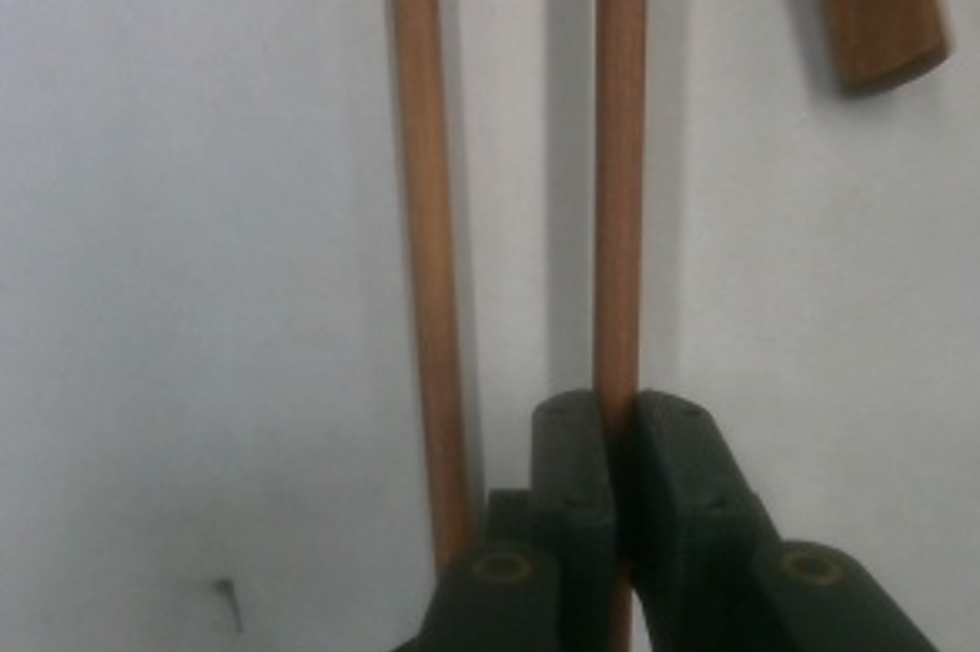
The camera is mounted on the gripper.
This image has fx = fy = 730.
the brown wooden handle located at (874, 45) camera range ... 11.1 cm.
